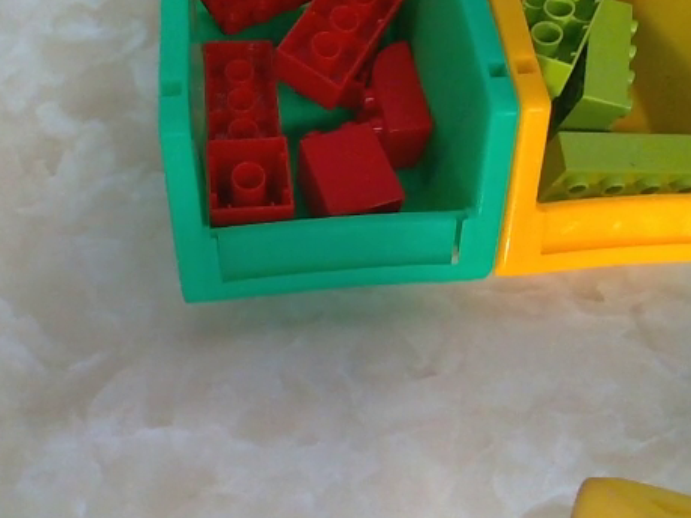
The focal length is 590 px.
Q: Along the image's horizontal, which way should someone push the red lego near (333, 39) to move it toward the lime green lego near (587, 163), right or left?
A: right
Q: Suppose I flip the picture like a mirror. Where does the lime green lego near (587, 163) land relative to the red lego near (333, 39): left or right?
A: left
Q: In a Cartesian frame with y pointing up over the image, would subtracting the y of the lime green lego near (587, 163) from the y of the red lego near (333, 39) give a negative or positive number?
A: positive
